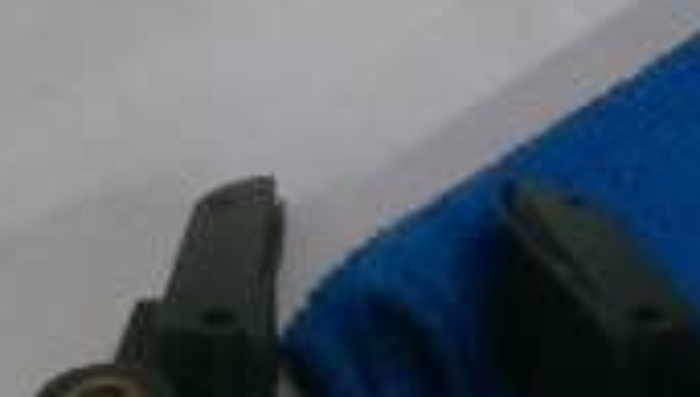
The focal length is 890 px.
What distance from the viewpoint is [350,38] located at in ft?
0.436

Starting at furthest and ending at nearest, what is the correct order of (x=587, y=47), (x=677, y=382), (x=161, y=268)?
(x=587, y=47) > (x=161, y=268) > (x=677, y=382)

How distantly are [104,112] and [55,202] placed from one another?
14 mm

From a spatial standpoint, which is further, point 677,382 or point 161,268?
point 161,268

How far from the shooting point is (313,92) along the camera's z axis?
128 mm

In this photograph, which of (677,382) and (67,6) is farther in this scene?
(67,6)

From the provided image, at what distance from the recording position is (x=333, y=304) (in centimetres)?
9.1

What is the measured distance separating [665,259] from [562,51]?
4.5 centimetres

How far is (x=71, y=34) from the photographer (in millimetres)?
120

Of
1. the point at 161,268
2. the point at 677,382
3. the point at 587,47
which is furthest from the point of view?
the point at 587,47

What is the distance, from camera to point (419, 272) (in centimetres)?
9.2

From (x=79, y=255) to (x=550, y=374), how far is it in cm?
5.9

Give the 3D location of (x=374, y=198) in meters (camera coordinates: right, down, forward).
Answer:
(0.003, 0.000, 0.124)

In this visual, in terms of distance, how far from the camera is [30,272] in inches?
4.19

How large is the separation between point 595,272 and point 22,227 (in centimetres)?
6.9

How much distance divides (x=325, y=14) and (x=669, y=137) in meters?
0.052

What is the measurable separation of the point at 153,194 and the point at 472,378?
49 mm

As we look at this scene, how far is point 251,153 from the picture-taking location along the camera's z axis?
0.397 ft

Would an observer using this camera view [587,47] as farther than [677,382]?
Yes

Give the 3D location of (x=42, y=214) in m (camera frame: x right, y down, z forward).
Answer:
(-0.039, 0.002, 0.109)

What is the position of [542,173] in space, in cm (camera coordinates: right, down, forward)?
(2.3, -0.3, 11.0)

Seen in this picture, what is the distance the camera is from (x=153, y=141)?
0.118m

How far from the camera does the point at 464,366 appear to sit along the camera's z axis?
0.297ft
